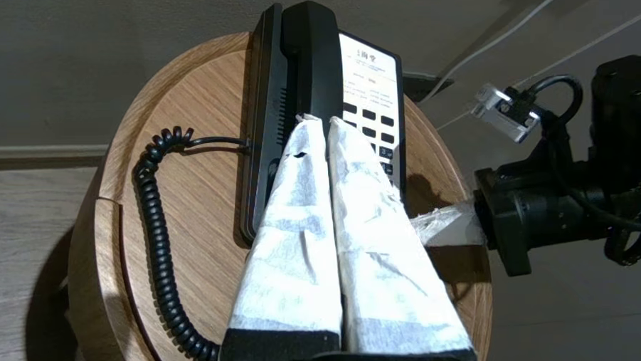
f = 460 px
Q: Does pixel (x=168, y=273) lie beyond 70 cm of the camera?
A: no
Q: Does pixel (x=227, y=151) lie beyond 30 cm of the camera?
A: yes
Q: Does pixel (x=25, y=140) lie beyond 30 cm of the camera?
A: yes
Q: Does pixel (x=546, y=52) lie beyond 40 cm of the camera?
A: yes
Q: Does pixel (x=629, y=203) lie beyond 70 cm of the camera?
A: no
Q: Does pixel (x=541, y=283) lie beyond 200 cm of the camera?
A: no
Q: From this vantage point, how far off is pixel (x=518, y=306) in cm?
A: 113.6 cm or so.
